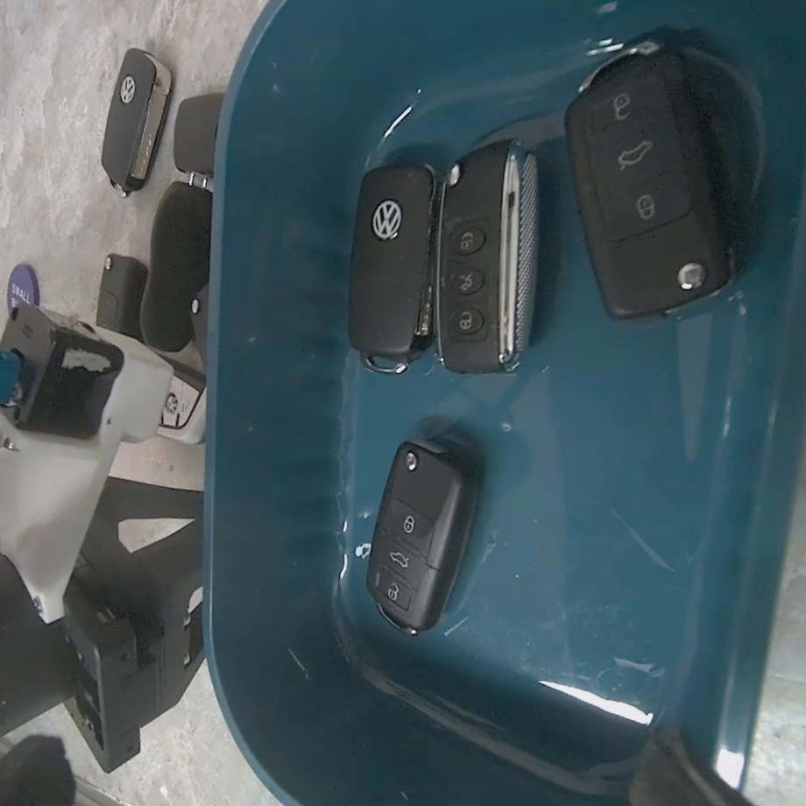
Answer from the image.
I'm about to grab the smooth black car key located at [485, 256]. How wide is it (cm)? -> 3.1 centimeters
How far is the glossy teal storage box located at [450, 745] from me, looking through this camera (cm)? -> 21.8 centimeters
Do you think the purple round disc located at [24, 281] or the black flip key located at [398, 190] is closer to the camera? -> The black flip key
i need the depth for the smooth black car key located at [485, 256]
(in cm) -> 18.6 centimeters
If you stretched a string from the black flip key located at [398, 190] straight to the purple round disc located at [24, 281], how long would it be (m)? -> 0.372 meters
